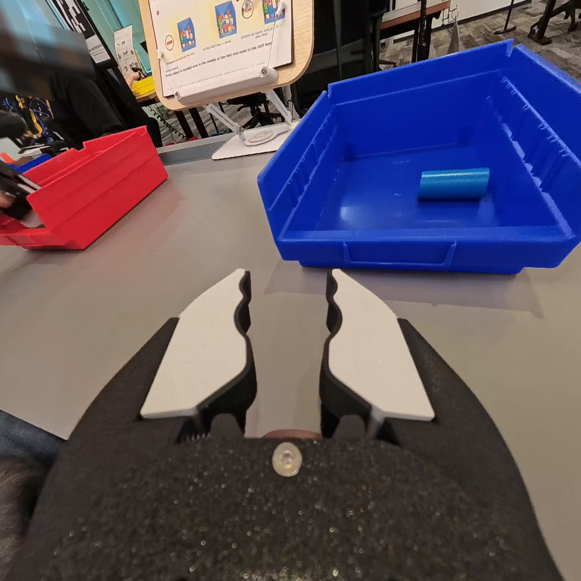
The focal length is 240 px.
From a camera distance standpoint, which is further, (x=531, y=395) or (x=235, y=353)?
(x=531, y=395)

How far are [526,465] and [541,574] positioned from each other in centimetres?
12.6

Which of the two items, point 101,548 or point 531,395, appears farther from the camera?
point 531,395

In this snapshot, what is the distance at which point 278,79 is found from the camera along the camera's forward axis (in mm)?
417

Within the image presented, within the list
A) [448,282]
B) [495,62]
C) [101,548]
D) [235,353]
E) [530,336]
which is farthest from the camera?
[495,62]

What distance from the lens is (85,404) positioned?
8.54 inches

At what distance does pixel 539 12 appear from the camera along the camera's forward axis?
3429 millimetres

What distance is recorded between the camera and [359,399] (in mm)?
65

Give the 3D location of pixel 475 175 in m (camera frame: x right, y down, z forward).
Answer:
(0.184, -0.114, 0.242)

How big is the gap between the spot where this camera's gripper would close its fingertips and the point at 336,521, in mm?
113

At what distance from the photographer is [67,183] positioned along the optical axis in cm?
38.9

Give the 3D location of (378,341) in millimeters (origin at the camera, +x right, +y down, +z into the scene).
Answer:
(30, 17, 82)

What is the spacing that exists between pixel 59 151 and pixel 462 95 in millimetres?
1326

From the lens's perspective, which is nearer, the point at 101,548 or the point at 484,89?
the point at 101,548

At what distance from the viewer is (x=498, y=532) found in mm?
43

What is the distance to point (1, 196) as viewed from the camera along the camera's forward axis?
38.8 cm

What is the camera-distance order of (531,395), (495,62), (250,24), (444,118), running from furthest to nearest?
(250,24) > (444,118) > (495,62) > (531,395)

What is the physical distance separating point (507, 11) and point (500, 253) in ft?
22.15

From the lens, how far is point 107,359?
0.806 ft

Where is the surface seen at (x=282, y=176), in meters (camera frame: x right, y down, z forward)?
(-0.008, -0.106, 0.226)

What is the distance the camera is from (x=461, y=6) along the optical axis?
3.83 metres

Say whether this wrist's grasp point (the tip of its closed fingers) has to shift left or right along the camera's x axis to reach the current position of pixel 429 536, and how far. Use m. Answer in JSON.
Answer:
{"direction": "right", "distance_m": 0.023}

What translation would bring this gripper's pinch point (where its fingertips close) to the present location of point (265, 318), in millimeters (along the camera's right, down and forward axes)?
(-23, 36, 88)

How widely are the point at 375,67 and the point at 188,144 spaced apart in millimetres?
1453

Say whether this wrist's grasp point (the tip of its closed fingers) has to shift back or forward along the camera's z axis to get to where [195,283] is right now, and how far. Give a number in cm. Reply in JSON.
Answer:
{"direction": "forward", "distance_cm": 14.9}

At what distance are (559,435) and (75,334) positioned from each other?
42.3cm

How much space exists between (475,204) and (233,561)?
33.2cm
